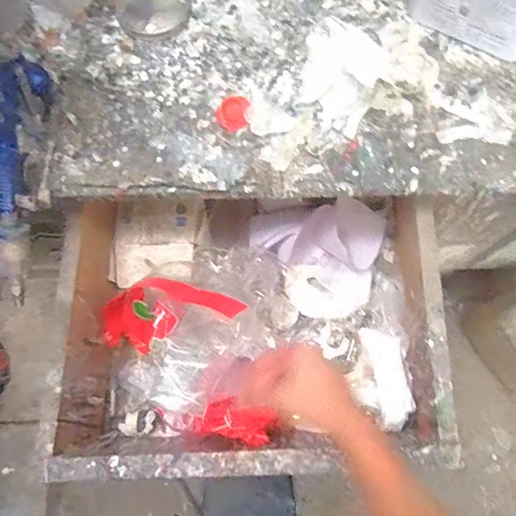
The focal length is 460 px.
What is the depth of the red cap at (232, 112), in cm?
57.4
